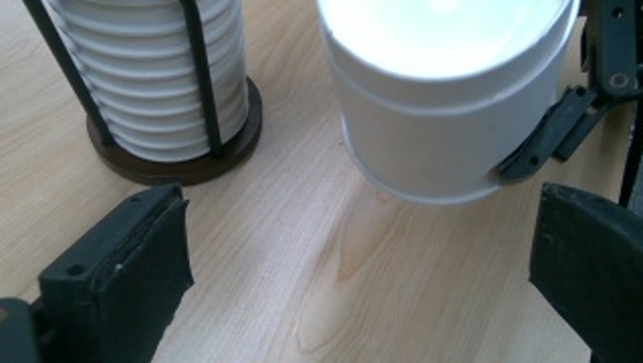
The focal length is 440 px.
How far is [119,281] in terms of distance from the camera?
0.222 ft

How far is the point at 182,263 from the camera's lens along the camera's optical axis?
9.1 centimetres

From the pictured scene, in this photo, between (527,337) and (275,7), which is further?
(275,7)

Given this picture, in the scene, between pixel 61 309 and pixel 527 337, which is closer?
pixel 61 309

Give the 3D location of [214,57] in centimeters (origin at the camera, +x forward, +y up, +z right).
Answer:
(20.7, 5.9, -5.1)

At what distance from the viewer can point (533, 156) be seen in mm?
168

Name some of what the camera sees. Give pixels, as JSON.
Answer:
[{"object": "cup", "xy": [448, 69]}]

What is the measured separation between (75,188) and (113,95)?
0.227ft

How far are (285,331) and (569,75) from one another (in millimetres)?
287

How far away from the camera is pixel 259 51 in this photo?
332 millimetres

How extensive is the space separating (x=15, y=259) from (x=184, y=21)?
0.497 ft

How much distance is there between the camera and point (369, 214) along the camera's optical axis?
258mm

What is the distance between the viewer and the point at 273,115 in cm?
29.5

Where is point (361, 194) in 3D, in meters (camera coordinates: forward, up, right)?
(0.266, -0.008, 0.024)

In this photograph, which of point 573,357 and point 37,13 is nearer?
point 37,13

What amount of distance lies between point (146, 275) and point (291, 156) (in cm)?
20.4

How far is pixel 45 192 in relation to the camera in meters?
0.243

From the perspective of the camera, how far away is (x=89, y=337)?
0.209 ft
